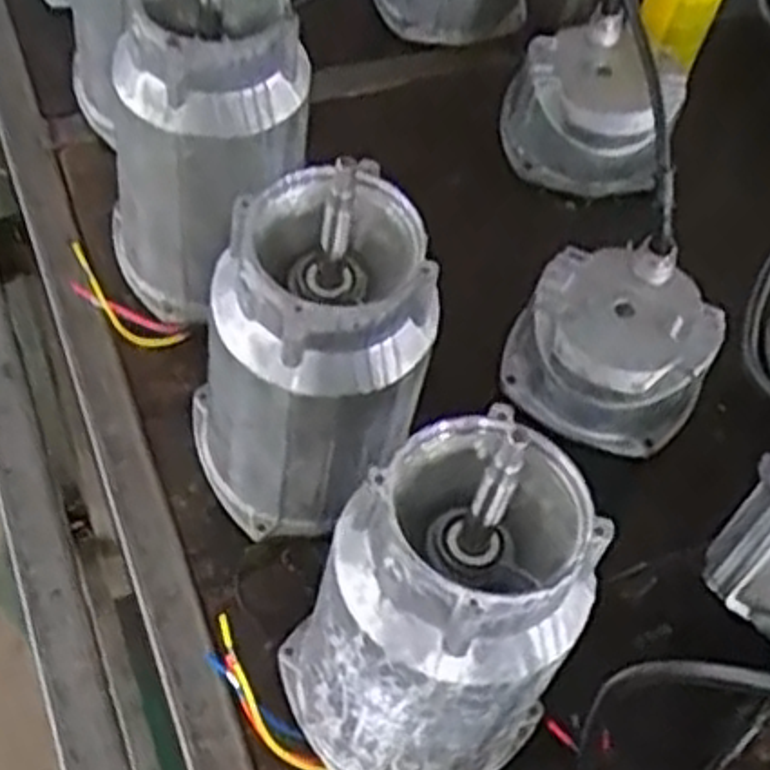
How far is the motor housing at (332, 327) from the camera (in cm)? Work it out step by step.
Edge pixels: (349, 159), (287, 538)
Physical size ≈ 21.5 cm
Size in the image = √((349 - 287)² + (538 - 159)²) = 384 px
Focal length ≈ 1080 px
Distance from the camera = focal length · physical size / size in the image = 1080 · 21.5 / 384 = 60.5 cm
